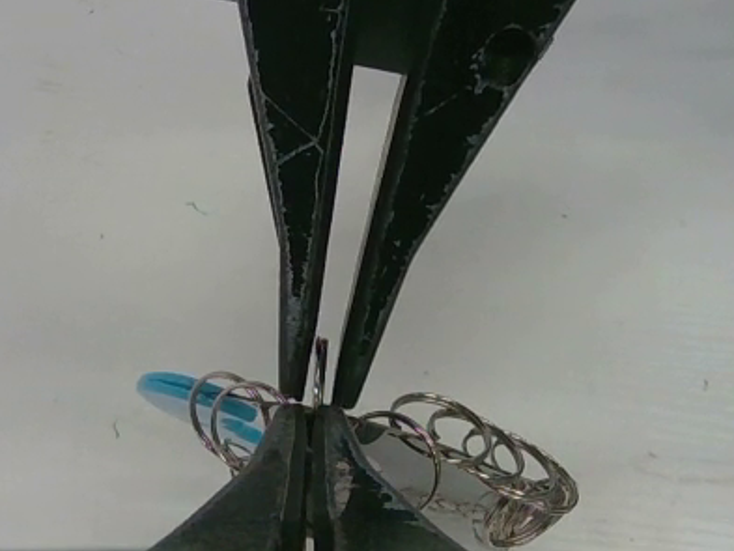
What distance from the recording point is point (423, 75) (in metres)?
0.116

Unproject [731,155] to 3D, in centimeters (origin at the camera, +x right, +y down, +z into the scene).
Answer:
(17.9, -5.8, 37.5)

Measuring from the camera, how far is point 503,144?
1.322ft

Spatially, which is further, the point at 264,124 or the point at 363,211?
the point at 363,211

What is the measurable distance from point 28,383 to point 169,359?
78 millimetres

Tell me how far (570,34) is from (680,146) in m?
0.104

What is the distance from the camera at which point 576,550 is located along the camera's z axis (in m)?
0.280

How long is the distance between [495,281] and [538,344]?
0.040 m

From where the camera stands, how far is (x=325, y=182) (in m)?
0.127

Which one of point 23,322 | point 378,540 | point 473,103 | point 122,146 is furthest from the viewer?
point 122,146

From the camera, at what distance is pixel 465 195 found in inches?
15.27

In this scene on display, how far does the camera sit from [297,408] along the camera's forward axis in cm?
13.8

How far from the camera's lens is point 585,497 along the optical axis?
0.291m

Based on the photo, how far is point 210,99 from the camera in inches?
18.31

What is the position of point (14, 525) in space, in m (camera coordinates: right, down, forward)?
(-0.165, 0.117, 0.323)

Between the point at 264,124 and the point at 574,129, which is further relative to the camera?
the point at 574,129

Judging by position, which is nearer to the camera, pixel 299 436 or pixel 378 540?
pixel 378 540

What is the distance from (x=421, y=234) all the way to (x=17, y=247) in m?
0.363

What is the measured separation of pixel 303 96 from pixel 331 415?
0.056 metres

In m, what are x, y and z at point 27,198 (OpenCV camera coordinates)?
(-0.212, -0.048, 0.444)

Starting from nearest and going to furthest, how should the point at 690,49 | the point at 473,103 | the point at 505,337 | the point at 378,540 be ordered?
1. the point at 378,540
2. the point at 473,103
3. the point at 505,337
4. the point at 690,49

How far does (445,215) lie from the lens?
382 mm

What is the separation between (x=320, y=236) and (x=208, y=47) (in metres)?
0.404
